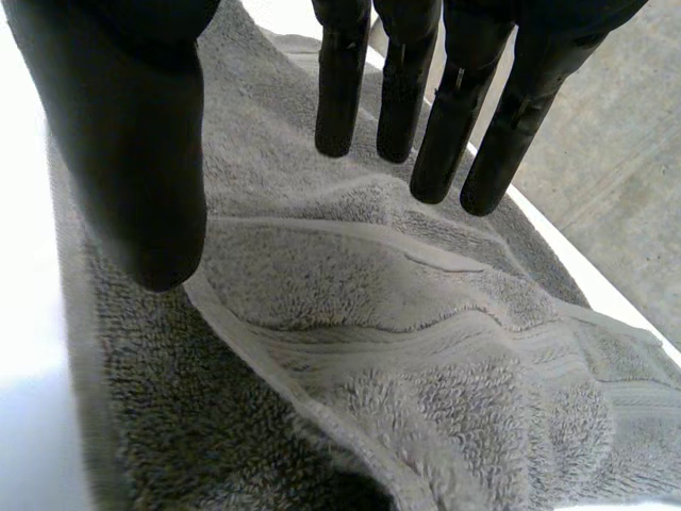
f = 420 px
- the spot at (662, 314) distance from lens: 21.9 inches.
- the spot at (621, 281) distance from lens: 23.1 inches.
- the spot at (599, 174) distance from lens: 23.9 inches.
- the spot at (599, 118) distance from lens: 23.9 inches.
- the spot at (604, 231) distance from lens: 23.7 inches.
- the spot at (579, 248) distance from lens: 24.6 inches.
